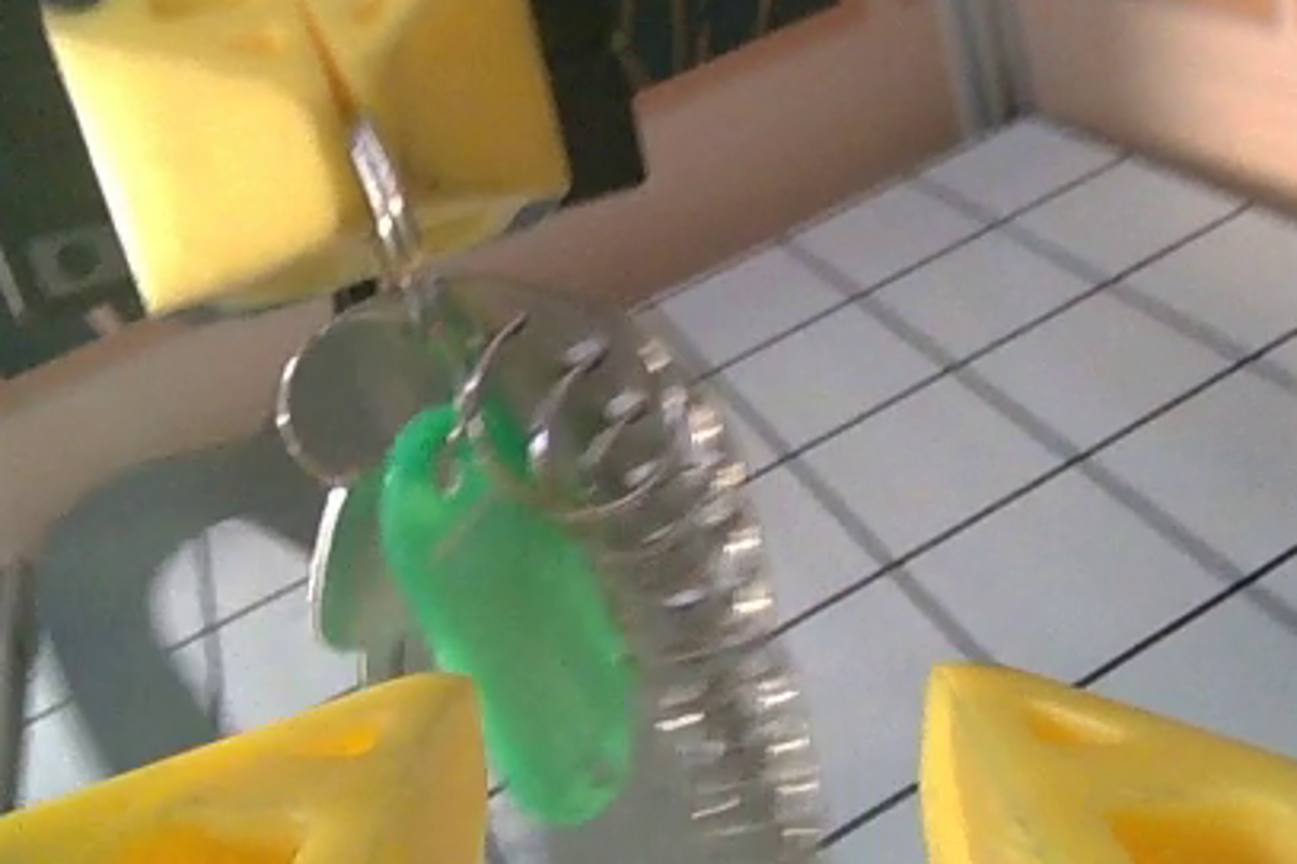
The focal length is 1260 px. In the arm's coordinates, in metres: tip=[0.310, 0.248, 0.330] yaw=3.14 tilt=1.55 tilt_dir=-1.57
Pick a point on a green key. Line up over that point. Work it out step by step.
Green key: pixel (505, 594)
Spot straight below the gripper: below the picture
Offset right in the picture ~ -0.029 m
Offset up in the picture ~ 0.049 m
Picture right, in the arm's axes = (cos(yaw), sin(yaw)) = (cos(3.14), sin(3.14)) = (-1.000, 0.002)
Picture up, in the arm's axes = (-sin(yaw), cos(yaw)) = (-0.002, -1.000)
Move = offset right * picture right + offset up * picture up = -0.029 * (-1.000, 0.002) + 0.049 * (-0.002, -1.000) = (0.029, -0.049) m
Target = tip + move = (0.310, 0.248) + (0.029, -0.049) = (0.339, 0.199) m
Distance to move = sqrt(0.029**2 + (-0.049)**2) = 0.057 m
Lined up before moving (within 0.02 m)? 0.057 >= 0.02, so no
